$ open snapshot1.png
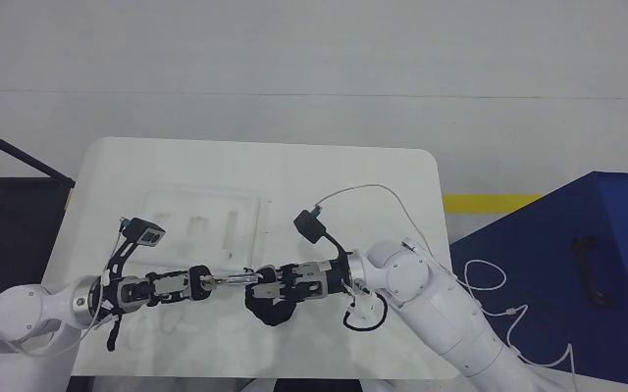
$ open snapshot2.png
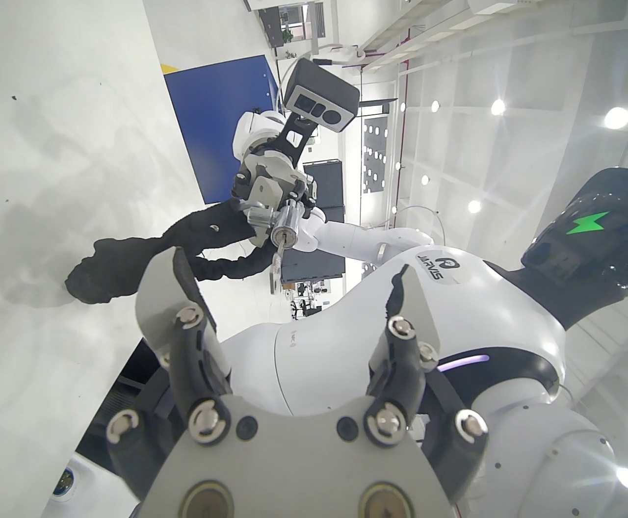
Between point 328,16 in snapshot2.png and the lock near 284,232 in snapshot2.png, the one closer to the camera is the lock near 284,232 in snapshot2.png.
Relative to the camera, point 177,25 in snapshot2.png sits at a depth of 172.9 cm.
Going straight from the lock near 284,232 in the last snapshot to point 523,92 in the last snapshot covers 535.3 cm.
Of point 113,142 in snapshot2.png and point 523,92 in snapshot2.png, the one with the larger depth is point 523,92 in snapshot2.png.
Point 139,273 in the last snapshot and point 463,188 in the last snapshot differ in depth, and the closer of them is point 139,273 in the last snapshot.
